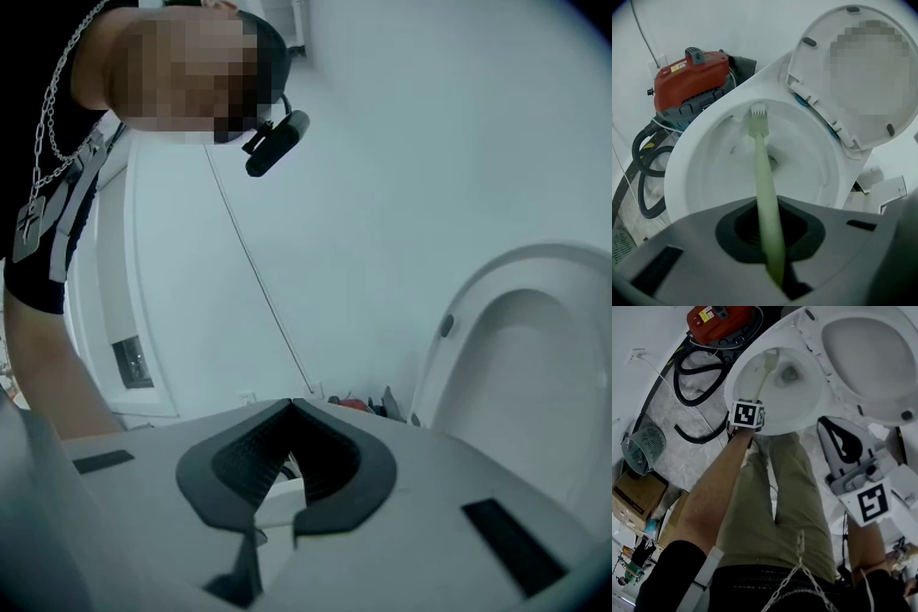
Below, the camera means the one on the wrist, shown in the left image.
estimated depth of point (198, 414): 0.79 m
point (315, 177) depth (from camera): 0.74 m
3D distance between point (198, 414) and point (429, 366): 1.07 m
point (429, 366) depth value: 0.25 m
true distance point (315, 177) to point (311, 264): 0.42 m
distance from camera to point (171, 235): 0.79 m
